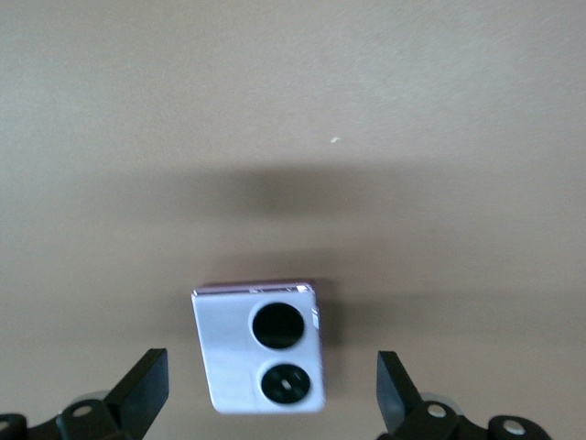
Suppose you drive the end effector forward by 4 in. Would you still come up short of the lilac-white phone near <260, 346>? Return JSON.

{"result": false}

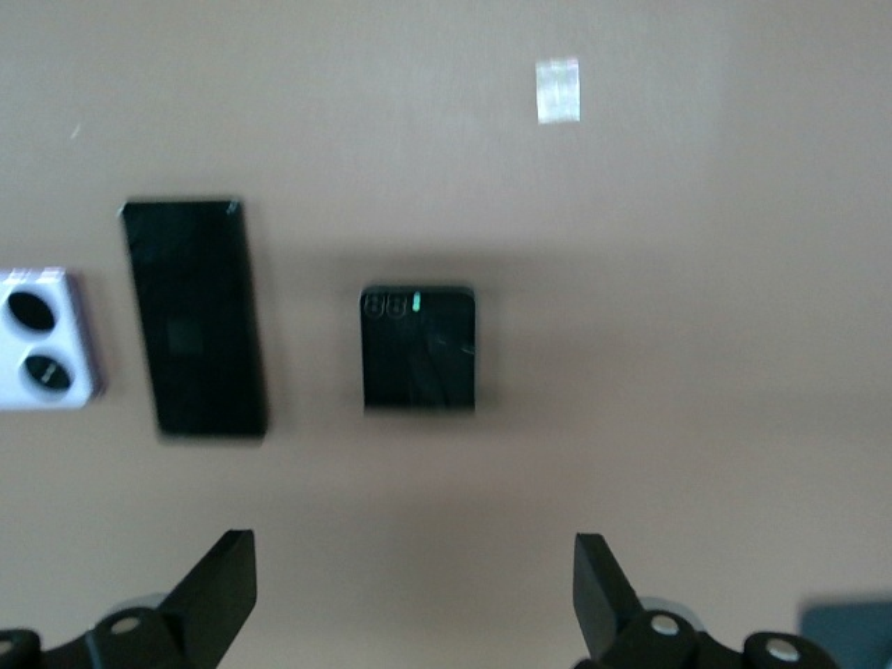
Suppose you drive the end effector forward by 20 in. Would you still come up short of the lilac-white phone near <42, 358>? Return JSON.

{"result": false}

